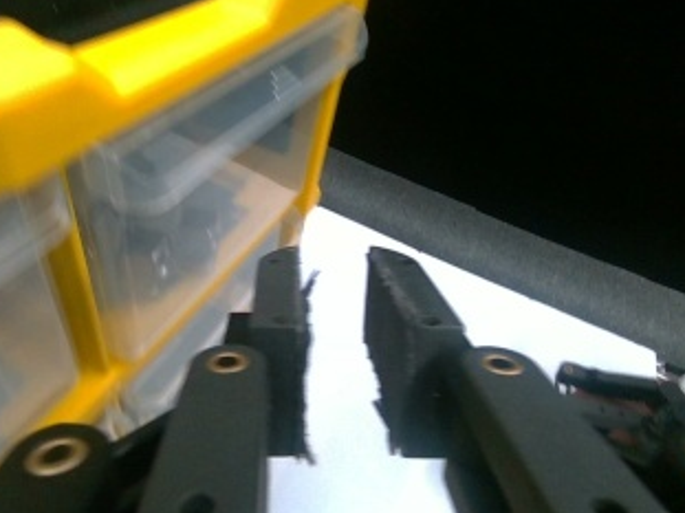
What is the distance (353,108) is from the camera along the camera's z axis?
1.428m

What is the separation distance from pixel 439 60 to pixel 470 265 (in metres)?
0.579

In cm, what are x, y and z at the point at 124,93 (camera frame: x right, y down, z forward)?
(-3.9, -2.9, 8.2)

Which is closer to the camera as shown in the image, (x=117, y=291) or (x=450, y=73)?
(x=117, y=291)

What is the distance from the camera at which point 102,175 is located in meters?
0.085

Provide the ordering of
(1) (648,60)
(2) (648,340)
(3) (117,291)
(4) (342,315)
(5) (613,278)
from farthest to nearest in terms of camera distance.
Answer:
1. (5) (613,278)
2. (2) (648,340)
3. (1) (648,60)
4. (4) (342,315)
5. (3) (117,291)

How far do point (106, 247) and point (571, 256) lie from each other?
5.441 feet

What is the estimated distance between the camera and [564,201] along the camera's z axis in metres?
1.394

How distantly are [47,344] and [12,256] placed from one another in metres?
0.047

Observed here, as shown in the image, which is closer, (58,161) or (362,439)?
(58,161)

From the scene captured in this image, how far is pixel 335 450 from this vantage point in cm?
35.9

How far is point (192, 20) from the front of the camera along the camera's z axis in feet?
0.343

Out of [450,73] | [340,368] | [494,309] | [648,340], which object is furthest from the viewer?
[648,340]

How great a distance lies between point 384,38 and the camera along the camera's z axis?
49.29 inches

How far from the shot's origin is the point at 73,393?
0.129m

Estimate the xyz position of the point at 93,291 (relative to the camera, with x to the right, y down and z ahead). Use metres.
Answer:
(-0.062, 0.009, 0.113)

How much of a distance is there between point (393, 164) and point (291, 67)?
1.401 m

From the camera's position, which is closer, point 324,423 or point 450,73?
point 324,423

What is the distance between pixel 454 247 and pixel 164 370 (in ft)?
4.576

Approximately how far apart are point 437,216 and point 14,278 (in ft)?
5.014

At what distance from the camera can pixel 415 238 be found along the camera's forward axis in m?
1.486

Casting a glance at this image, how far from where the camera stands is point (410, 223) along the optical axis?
5.013ft

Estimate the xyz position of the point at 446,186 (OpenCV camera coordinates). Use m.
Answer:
(0.314, -0.217, 1.511)
